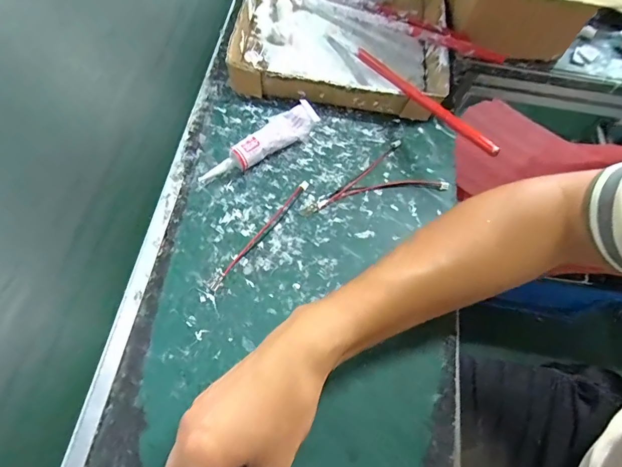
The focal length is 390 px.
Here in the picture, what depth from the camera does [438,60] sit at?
452mm

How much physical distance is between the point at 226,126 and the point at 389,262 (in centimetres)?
23.9

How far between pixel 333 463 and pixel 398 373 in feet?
0.274

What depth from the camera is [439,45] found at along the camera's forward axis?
17.77 inches

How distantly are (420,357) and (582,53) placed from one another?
1.425ft

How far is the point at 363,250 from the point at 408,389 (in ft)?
0.408

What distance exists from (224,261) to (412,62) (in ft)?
1.091

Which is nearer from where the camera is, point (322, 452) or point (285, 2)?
point (322, 452)

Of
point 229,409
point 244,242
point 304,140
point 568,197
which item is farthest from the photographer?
point 304,140

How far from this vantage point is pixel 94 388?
297 millimetres

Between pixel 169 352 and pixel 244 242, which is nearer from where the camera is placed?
pixel 169 352

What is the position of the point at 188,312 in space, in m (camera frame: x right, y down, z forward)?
(-0.102, 0.066, 0.323)

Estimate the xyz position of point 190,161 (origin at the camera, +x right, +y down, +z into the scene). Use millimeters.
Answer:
(-122, -72, 390)

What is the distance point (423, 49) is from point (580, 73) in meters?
0.192

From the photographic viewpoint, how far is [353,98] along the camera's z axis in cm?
42.1

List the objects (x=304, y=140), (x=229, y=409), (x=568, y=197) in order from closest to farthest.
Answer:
(x=229, y=409) < (x=568, y=197) < (x=304, y=140)

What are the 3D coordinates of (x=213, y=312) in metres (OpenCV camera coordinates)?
(-0.082, 0.066, 0.325)

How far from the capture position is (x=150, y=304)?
0.324 metres

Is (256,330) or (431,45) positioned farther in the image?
(431,45)

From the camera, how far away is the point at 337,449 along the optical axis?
29.4 centimetres

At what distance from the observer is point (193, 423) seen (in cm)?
22.7

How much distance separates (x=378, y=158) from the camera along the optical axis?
0.407 metres

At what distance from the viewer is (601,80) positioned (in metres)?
0.467
